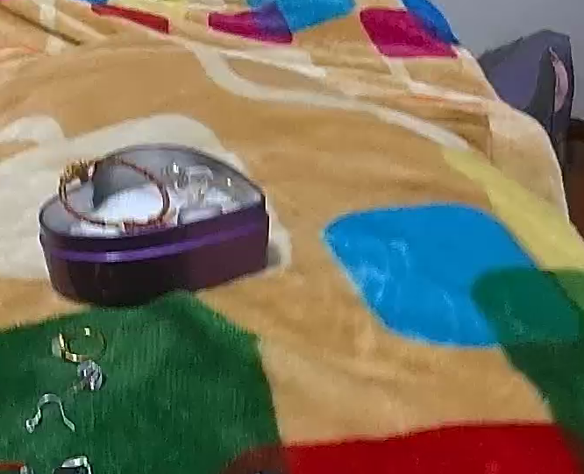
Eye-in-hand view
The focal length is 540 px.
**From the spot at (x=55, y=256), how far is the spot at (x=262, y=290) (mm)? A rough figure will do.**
91

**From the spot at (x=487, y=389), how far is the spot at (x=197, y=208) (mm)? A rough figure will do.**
151

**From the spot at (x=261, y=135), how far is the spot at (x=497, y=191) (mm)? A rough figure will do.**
152

